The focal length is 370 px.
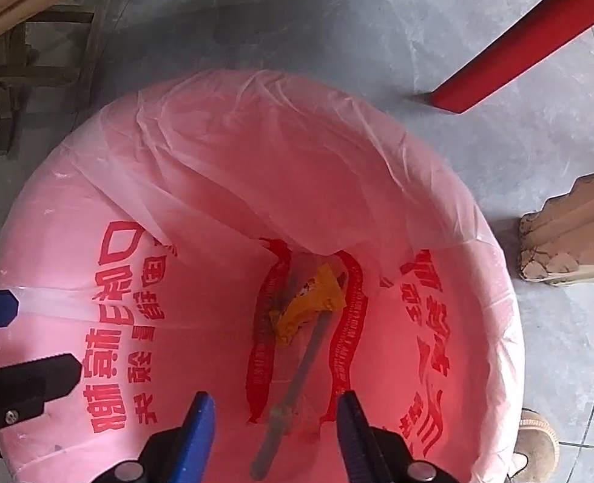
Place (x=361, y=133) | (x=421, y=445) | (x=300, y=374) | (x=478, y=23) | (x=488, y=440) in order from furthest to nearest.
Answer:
(x=478, y=23) > (x=300, y=374) > (x=421, y=445) > (x=361, y=133) > (x=488, y=440)

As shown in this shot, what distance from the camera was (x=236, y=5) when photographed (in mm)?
490

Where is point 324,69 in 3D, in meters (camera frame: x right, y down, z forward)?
(0.037, -0.219, 0.437)

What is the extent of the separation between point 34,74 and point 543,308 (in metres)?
0.805

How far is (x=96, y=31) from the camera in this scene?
522 mm

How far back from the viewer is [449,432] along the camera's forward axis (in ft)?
0.407

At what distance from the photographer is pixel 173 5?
520 millimetres

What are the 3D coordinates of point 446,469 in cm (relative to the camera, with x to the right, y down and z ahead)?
(5.8, 8.2, 11.2)

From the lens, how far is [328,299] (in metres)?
0.314

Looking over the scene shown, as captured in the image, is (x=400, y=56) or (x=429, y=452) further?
(x=400, y=56)

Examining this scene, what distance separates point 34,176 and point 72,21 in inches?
25.28

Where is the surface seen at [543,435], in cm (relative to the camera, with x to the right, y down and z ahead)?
(24.1, 16.9, 26.1)

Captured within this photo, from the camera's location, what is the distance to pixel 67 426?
0.177 meters

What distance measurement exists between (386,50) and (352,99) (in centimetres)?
37.3

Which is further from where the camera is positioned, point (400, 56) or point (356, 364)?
point (400, 56)

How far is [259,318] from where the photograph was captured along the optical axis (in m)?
0.372

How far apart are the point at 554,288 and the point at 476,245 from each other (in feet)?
1.056

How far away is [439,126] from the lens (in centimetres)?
39.5

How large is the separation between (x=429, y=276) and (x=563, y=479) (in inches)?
15.41

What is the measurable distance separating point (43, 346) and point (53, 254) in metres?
0.057

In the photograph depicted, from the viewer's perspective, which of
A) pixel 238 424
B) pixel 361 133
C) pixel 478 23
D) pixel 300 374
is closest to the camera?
pixel 361 133

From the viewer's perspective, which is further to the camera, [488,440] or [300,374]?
[300,374]

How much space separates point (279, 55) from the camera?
45.4cm
